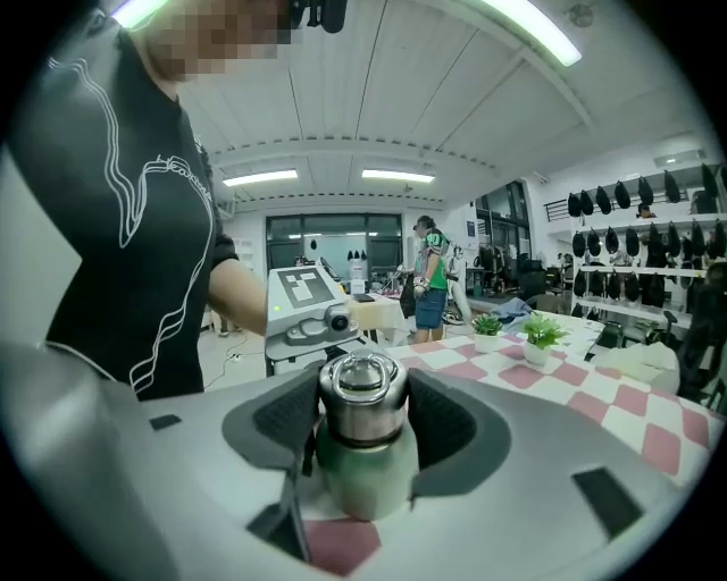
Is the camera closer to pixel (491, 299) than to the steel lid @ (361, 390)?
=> No.
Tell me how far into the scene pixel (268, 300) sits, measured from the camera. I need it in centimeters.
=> Approx. 14.5 centimeters.
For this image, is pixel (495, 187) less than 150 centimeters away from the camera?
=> No.
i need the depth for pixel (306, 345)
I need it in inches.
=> Approx. 6.1 inches.
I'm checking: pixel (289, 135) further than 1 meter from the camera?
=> Yes.
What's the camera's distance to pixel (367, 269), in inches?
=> Approx. 171.4 inches.
